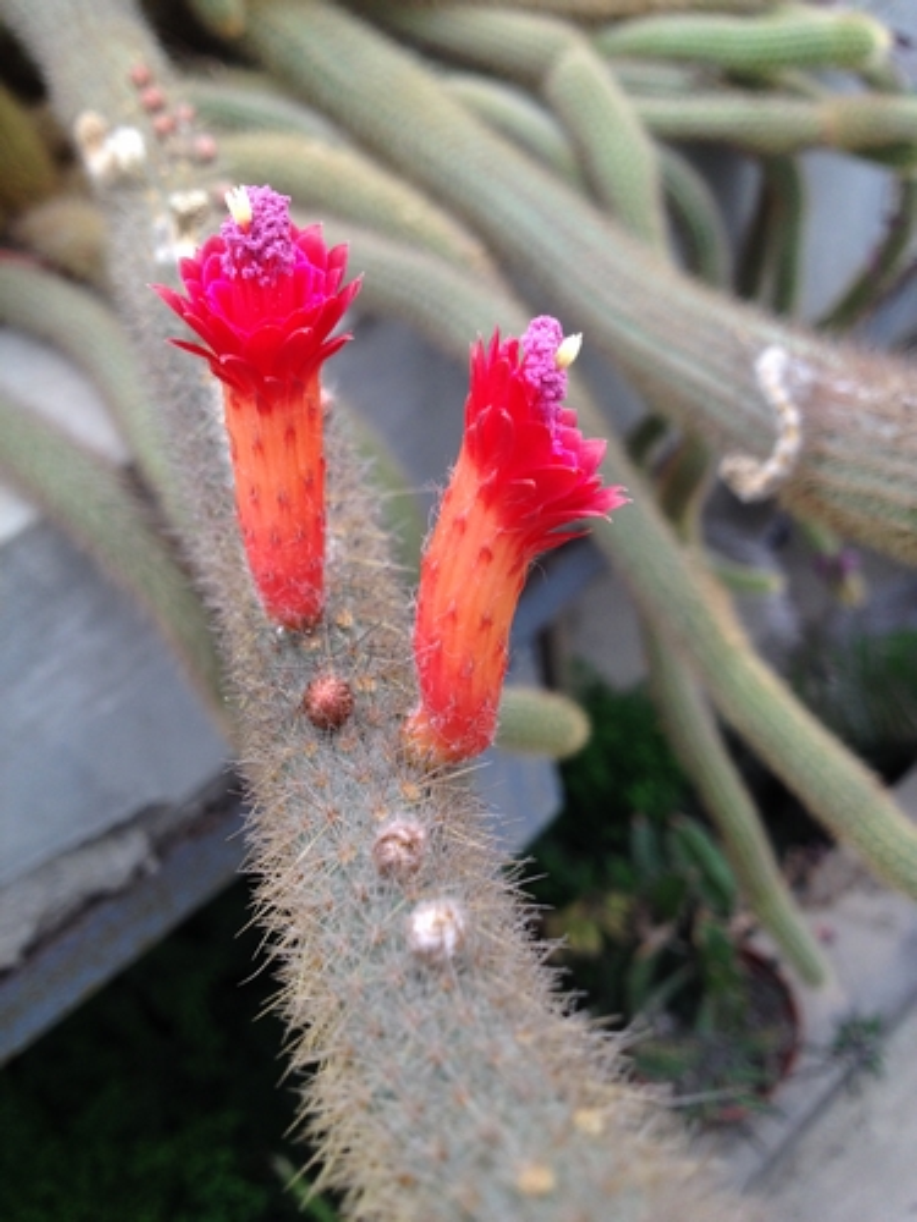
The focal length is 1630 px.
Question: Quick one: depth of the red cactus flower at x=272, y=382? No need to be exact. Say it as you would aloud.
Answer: nine inches

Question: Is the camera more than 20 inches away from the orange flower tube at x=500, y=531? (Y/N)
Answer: N

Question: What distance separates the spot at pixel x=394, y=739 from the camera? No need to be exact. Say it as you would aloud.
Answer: nine inches

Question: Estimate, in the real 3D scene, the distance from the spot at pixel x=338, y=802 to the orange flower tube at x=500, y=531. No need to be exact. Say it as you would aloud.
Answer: two inches

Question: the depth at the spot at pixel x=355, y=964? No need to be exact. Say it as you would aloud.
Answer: nine inches

